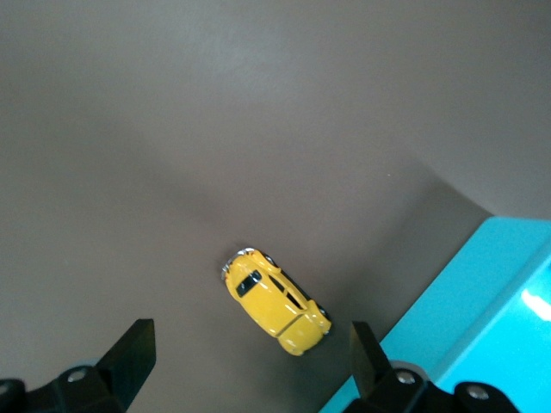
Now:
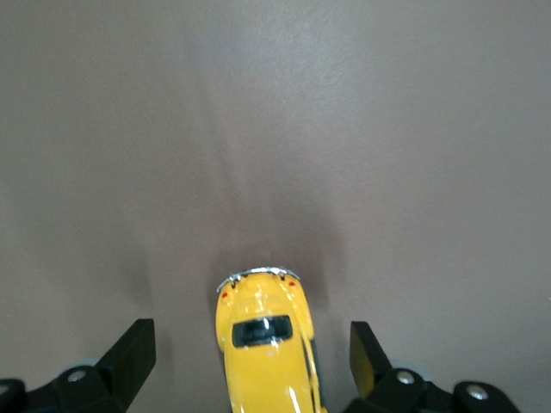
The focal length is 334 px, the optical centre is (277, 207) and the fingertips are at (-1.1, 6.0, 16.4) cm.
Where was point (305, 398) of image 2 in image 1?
[287, 301]
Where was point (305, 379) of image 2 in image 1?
[280, 293]
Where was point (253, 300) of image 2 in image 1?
[239, 272]
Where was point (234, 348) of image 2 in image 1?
[241, 298]
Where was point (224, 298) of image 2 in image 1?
[226, 280]
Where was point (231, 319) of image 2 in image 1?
[233, 286]
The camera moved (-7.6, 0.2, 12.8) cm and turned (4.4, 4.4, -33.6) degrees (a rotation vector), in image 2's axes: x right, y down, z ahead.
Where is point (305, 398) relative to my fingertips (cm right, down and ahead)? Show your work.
Match in image 1: (287, 301)
Lens distortion: small
Without the rotation = (287, 301) rotated by (-4.4, -4.4, 33.6) degrees = (200, 311)
Parallax in x = 200 - 305 = -105 px
Pixels from centre = 200 - 277 = -77 px
Depth = (focal length * move right - pixels from centre * move ahead) / parallax = (334 * (-7.6) - (-77) * 12.8) / (-105) = (-2538.4 - (-985.6)) / (-105) = -1552.8 / (-105) = 14.8 cm
Right of the camera = (x - centre x) * depth / focal length = (305 - 277) * 14.8 / 334 = 1.2 cm
Down from the camera = (y - centre y) * depth / focal length = (398 - 207) * 14.8 / 334 = 8.5 cm
From the fingertips = (right, down, depth) - fingertips = (1.2, 8.5, 14.8) - (-1.1, 6.0, 16.4) = (2.3, 2.5, -1.6) cm
Would closing now pinch that exact spot? no
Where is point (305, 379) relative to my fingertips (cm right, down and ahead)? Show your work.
Match in image 1: (280, 293)
Lens distortion: small
Without the rotation = (280, 293) rotated by (-4.4, -4.4, 33.6) degrees = (198, 300)
Parallax in x = 198 - 305 = -107 px
Pixels from centre = 198 - 277 = -79 px
Depth = (focal length * move right - pixels from centre * move ahead) / parallax = (334 * (-7.6) - (-79) * 12.8) / (-107) = (-2538.4 - (-1011.2)) / (-107) = -1527.2 / (-107) = 14.3 cm
Right of the camera = (x - centre x) * depth / focal length = (305 - 277) * 14.3 / 334 = 1.2 cm
Down from the camera = (y - centre y) * depth / focal length = (379 - 207) * 14.3 / 334 = 7.4 cm
From the fingertips = (right, down, depth) - fingertips = (1.2, 7.4, 14.3) - (-1.1, 6.0, 16.4) = (2.3, 1.4, -2.1) cm
Would closing now pinch that exact spot? maybe
